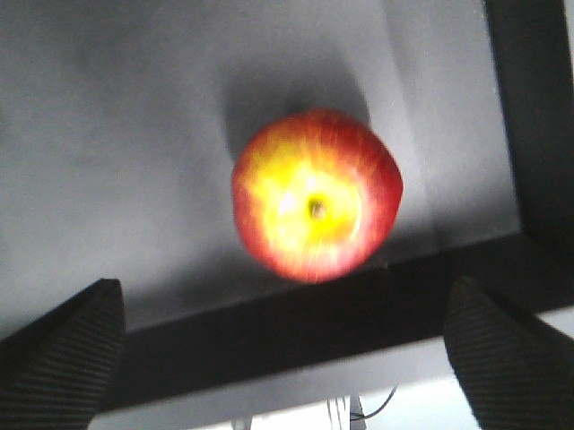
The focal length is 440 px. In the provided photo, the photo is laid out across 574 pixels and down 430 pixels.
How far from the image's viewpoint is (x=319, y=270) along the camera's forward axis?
0.624ft

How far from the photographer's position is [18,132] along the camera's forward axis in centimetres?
24.5

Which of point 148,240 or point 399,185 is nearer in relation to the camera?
point 399,185

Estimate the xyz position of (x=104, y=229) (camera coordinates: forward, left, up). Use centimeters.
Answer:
(26.3, 10.8, -1.8)

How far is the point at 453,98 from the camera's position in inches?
9.00

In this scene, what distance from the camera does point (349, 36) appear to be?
0.22 m

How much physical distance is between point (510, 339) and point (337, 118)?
0.376 feet

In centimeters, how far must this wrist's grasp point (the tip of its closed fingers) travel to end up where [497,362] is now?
5.1

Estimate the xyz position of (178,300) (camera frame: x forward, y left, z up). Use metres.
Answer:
(0.275, 0.067, -0.062)

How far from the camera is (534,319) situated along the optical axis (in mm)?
93

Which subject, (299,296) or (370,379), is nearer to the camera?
(370,379)

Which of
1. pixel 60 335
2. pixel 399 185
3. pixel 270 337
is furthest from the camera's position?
pixel 270 337

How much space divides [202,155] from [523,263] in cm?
17.7

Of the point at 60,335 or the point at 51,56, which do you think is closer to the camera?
the point at 60,335

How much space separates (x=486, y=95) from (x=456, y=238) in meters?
0.08

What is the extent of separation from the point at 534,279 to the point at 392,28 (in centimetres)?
14.0

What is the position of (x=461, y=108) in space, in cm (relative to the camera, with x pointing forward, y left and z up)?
(23.0, -8.9, 4.7)

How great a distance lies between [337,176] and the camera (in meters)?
0.17

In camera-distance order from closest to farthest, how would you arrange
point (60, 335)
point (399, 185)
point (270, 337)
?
point (60, 335), point (399, 185), point (270, 337)

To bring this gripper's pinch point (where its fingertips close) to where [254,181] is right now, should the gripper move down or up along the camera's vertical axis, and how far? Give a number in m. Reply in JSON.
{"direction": "up", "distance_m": 0.038}

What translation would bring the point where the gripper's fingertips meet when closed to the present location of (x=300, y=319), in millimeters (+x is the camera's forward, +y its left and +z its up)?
(121, -7, -35)

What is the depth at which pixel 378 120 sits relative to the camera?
23.4 cm

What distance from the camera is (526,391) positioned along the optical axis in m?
0.09

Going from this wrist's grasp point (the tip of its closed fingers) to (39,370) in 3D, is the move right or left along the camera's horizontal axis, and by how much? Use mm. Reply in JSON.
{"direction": "left", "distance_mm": 44}

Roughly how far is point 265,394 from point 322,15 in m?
0.19

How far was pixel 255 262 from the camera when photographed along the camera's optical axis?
268 mm

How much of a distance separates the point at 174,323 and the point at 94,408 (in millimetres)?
176
